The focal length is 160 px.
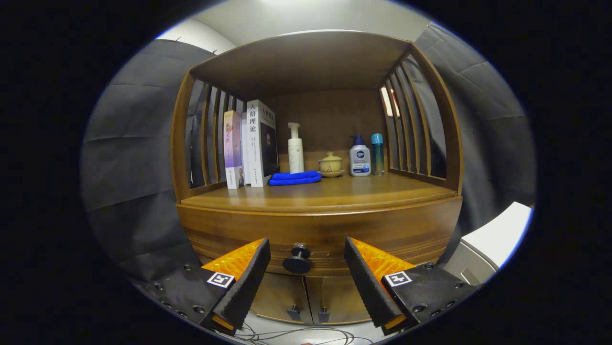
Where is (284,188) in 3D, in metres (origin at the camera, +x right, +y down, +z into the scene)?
(-0.060, 0.025, 0.367)

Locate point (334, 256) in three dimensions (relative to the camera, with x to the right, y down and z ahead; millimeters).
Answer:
(38, 139, 215)

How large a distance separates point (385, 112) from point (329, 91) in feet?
0.76

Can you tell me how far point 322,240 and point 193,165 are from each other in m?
0.95

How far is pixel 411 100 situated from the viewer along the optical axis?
28.7 cm

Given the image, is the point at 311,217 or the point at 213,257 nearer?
the point at 311,217

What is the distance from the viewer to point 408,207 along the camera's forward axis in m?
0.19

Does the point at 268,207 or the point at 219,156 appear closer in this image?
the point at 268,207

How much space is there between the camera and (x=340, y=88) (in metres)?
0.49

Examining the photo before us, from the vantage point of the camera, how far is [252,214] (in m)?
0.22

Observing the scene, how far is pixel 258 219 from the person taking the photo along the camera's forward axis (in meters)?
0.22

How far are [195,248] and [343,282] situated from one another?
332 millimetres

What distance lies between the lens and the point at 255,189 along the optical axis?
0.36m

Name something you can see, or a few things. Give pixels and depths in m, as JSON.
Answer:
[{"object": "folded blue cloth", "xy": [295, 177], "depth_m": 0.406}, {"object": "drawer", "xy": [267, 234], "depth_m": 0.223}]

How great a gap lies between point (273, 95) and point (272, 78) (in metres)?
0.14

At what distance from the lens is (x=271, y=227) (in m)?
0.22

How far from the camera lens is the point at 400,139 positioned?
0.40 metres

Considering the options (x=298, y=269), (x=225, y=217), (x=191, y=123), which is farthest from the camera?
(x=191, y=123)
